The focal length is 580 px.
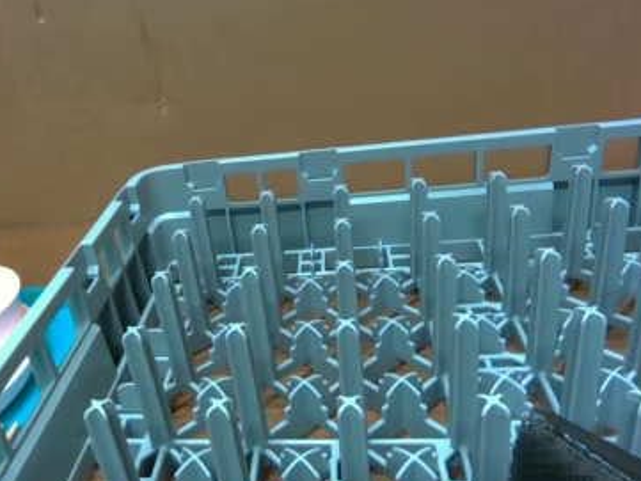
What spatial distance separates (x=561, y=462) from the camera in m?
0.09

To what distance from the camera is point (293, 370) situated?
37.1 centimetres

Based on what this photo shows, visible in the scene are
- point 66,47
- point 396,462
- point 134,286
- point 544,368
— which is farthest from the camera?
point 66,47

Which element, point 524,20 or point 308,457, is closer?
point 308,457

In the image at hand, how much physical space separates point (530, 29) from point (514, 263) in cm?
26.5

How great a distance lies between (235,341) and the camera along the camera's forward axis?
10.90 inches

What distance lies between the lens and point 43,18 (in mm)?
516

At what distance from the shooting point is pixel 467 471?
0.950 feet

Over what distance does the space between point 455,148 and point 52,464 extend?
335 mm

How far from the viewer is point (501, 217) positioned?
16.60 inches

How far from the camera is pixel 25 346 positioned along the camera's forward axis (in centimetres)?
26.3

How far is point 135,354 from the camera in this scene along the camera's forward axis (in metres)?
0.28

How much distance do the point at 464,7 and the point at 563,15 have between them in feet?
0.28

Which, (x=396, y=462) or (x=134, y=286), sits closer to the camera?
(x=396, y=462)

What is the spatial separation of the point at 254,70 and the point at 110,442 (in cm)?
40.6

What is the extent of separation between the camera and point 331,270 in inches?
17.87

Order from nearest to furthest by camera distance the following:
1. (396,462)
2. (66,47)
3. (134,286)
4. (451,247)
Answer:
1. (396,462)
2. (134,286)
3. (451,247)
4. (66,47)

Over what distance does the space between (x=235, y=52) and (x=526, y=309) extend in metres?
0.34

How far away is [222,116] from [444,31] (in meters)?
0.22

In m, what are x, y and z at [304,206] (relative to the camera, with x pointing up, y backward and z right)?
(0.027, -0.459, -0.014)

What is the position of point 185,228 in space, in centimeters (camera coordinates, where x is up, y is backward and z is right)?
(1.0, -45.6, -10.9)

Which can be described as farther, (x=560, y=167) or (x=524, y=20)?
(x=524, y=20)

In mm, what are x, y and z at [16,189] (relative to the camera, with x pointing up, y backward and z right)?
(57, -599, -338)
